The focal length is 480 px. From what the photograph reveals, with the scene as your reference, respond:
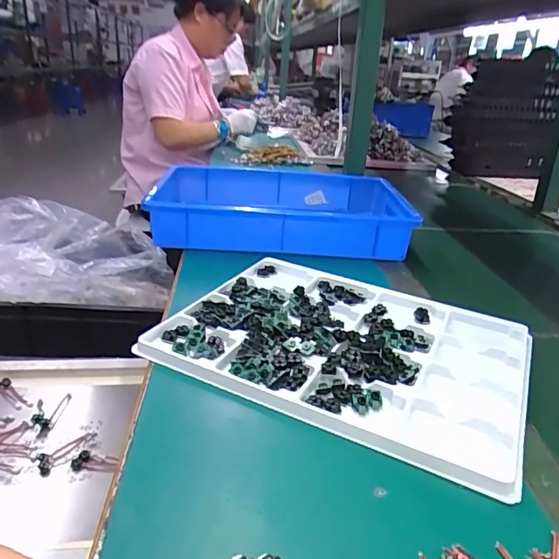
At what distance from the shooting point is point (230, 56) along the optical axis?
2.643 meters

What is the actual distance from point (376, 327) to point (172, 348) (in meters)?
0.234

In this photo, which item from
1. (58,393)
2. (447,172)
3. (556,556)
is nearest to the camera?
(556,556)

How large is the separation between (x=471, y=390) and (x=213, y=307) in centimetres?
29.2

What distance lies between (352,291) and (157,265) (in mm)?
784

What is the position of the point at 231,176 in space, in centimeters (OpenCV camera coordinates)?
(-9.8, -21.1, 98.3)

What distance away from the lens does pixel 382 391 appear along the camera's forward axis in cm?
44.4

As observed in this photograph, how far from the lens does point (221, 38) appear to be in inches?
55.29

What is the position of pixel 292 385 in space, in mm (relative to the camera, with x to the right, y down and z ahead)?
(12, 99, 448)

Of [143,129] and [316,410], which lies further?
[143,129]

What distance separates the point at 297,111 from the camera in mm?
2021

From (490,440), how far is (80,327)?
0.905m

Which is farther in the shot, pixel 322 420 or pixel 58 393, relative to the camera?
pixel 58 393

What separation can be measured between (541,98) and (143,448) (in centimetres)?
149.3

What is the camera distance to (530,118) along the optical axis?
141.2cm

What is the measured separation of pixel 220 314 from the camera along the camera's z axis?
1.818 feet

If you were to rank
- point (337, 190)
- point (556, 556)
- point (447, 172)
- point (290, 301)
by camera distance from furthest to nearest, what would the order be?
point (447, 172)
point (337, 190)
point (290, 301)
point (556, 556)

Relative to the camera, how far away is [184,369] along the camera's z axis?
1.522 ft

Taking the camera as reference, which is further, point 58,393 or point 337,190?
point 337,190

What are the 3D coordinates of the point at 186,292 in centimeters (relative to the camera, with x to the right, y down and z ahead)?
(-16.3, 2.2, 84.2)

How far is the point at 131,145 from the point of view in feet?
5.004

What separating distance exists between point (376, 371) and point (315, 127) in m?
1.423

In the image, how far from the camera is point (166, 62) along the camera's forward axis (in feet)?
4.614
